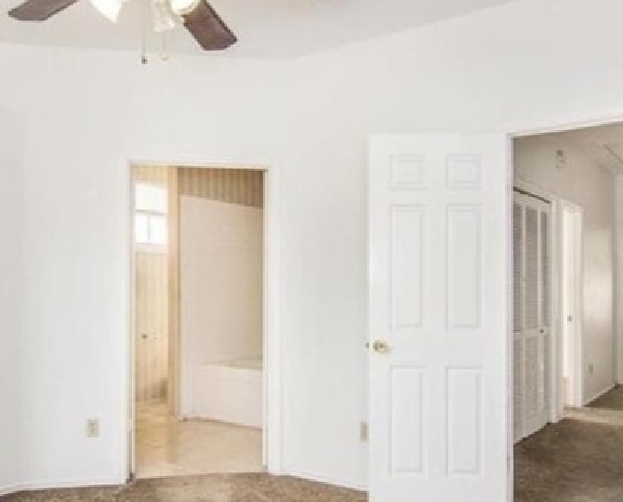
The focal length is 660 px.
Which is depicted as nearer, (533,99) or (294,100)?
(533,99)

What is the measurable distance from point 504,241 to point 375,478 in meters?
1.41

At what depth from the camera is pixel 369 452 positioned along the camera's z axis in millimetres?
3514

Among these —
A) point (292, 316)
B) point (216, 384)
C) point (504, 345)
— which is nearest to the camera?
point (504, 345)

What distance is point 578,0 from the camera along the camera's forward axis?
3306mm

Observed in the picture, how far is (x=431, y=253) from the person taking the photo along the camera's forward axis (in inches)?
136

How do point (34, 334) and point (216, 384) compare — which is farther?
point (216, 384)

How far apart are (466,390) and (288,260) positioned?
139 centimetres

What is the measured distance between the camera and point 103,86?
4.07 metres

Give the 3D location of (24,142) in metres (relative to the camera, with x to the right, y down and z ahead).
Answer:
(-1.71, -0.64, 3.90)

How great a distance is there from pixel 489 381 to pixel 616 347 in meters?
5.42

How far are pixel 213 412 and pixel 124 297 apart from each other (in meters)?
2.16

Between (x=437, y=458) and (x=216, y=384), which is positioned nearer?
(x=437, y=458)

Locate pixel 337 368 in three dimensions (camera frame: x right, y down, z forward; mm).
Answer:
(161, 720, 4007)

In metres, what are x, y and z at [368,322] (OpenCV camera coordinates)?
(0.33, 0.42, 3.81)

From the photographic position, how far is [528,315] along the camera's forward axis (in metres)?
5.34

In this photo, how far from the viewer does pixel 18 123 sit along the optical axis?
3.88 meters

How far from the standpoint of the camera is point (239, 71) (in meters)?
4.23

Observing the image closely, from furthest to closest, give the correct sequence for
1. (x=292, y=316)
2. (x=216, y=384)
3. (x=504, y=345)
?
(x=216, y=384), (x=292, y=316), (x=504, y=345)

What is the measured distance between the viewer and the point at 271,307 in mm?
4189

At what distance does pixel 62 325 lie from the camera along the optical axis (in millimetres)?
3923

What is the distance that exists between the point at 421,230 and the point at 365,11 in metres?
1.21

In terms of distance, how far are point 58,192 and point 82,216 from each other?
201 millimetres
